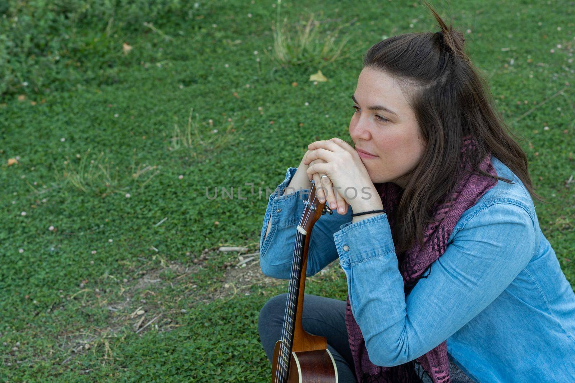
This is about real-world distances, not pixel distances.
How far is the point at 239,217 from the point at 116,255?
2.99 feet

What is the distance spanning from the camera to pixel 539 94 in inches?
196

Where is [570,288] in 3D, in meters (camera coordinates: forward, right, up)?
(1.93, 1.03, -0.35)

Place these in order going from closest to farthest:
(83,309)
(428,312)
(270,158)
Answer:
(428,312)
(83,309)
(270,158)

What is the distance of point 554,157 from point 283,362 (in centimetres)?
320

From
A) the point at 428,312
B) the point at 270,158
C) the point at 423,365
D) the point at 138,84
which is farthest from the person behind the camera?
the point at 138,84

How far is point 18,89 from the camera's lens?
5527 mm

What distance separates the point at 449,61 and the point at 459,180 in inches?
16.0

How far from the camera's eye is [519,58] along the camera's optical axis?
5645mm

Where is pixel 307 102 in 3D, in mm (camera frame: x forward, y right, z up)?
(5078, 189, 855)

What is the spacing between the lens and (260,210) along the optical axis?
402 cm

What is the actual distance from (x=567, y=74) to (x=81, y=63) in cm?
513

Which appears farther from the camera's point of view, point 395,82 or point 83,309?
point 83,309

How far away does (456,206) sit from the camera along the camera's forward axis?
1758 millimetres

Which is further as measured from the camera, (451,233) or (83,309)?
(83,309)

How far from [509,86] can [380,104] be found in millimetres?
3876

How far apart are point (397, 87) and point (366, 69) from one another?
0.16 m

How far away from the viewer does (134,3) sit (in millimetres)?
6480

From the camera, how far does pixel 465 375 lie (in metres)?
2.02

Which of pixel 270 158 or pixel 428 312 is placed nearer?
pixel 428 312

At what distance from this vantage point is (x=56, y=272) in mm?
3615

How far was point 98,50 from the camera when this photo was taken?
595cm

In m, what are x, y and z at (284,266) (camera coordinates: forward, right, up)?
(2.33, -0.01, -0.33)
